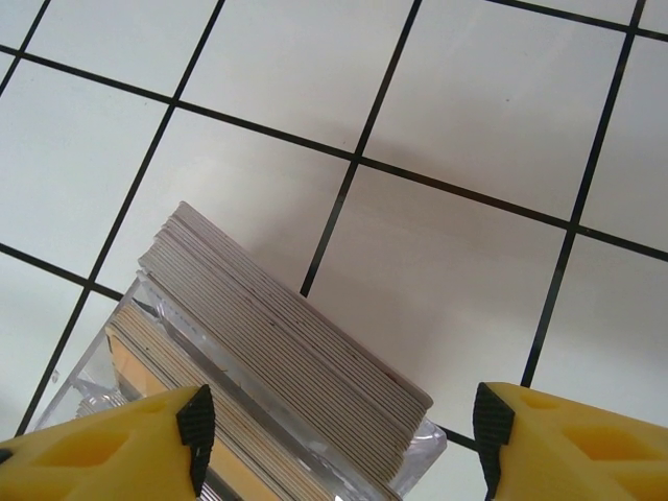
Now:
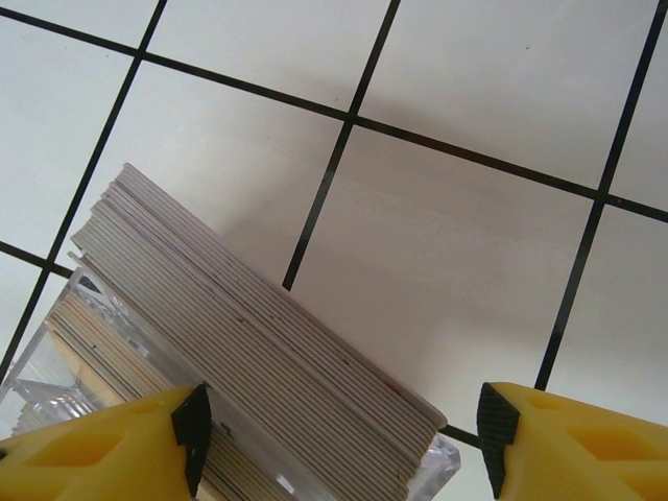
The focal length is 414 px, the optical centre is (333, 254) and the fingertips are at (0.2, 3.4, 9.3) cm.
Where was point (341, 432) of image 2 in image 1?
[351, 411]
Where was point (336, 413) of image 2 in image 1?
[347, 397]
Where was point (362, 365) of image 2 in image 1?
[367, 359]
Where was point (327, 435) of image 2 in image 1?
[340, 414]
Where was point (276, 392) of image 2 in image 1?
[300, 381]
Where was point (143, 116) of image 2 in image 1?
[176, 154]
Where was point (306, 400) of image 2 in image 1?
[323, 386]
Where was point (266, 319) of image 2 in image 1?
[293, 324]
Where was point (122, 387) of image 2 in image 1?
[169, 381]
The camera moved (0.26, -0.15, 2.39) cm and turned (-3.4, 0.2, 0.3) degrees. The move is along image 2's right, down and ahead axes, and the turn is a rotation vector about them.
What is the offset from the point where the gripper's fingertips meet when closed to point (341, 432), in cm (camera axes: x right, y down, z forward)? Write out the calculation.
Match in image 1: (351, 411)
Lens distortion: small
Without the rotation = (351, 411) rotated by (3.4, -0.2, -0.3) degrees = (350, 383)
Parallax in y = 383 - 432 = -49 px
Pixels from centre = 383 - 254 = 129 px
Depth = (focal length · move down - pixels from centre · move ahead) / parallax = (414 · (-0.15) - 129 · 2.39) / (-49) = (-62.1 - 308.31) / (-49) = -370.41 / (-49) = 7.6 cm
Right of the camera = (x - centre x) · depth / focal length = (341 - 333) · 7.6 / 414 = 0.1 cm
Down from the camera = (y - centre y) · depth / focal length = (432 - 254) · 7.6 / 414 = 3.3 cm
Offset = (right, down, depth) - fingertips = (0.1, 3.3, 7.6) - (0.2, 3.4, 9.3) = (-0.1, -0.1, -1.7) cm
Is that point where the fingertips would close? yes
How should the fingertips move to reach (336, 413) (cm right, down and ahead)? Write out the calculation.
Match in image 1: (347, 397)
Lens distortion: small
Without the rotation = (347, 397) rotated by (3.4, -0.2, -0.3) degrees = (346, 370)
Parallax in y = 370 - 413 = -43 px
Pixels from centre = 370 - 254 = 116 px
Depth = (focal length · move down - pixels from centre · move ahead) / parallax = (414 · (-0.15) - 116 · 2.39) / (-43) = (-62.1 - 277.24) / (-43) = -339.34 / (-43) = 7.9 cm
Right of the camera = (x - centre x) · depth / focal length = (336 - 333) · 7.9 / 414 = 0.1 cm
Down from the camera = (y - centre y) · depth / focal length = (413 - 254) · 7.9 / 414 = 3.0 cm
Offset = (right, down, depth) - fingertips = (0.1, 3.0, 7.9) - (0.2, 3.4, 9.3) = (-0.1, -0.4, -1.4) cm
Is that point where the fingertips would close? yes
